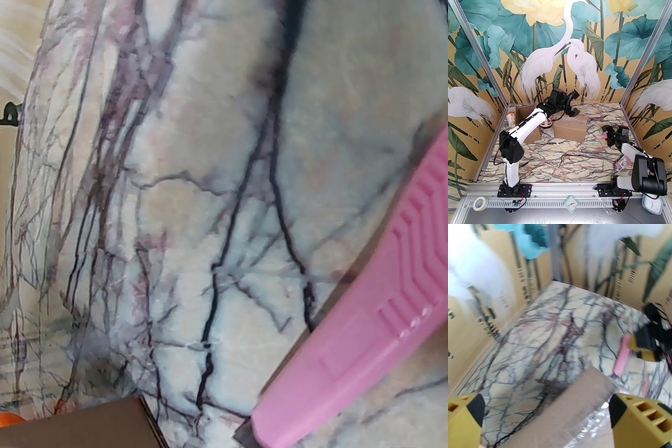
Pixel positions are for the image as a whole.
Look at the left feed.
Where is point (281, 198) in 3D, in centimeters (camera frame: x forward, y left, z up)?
(15.6, -2.2, 1.0)

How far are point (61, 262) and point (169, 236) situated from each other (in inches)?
6.14

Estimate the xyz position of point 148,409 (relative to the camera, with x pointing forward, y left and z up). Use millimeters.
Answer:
(241, 47, -116)

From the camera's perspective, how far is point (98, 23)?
25.5 centimetres

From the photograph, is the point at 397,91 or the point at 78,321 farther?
the point at 78,321

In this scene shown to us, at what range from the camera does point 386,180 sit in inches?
4.88

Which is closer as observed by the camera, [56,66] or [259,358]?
[259,358]

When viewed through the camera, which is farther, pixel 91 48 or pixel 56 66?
pixel 56 66

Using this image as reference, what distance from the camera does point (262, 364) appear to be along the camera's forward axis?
16.8cm

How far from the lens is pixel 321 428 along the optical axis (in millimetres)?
147

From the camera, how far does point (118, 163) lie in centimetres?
24.3

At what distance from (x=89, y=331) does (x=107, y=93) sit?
171 mm

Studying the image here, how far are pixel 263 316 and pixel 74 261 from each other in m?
0.185

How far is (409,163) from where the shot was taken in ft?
0.385

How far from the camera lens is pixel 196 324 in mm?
198

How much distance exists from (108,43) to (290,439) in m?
0.246

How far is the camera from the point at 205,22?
0.178 m
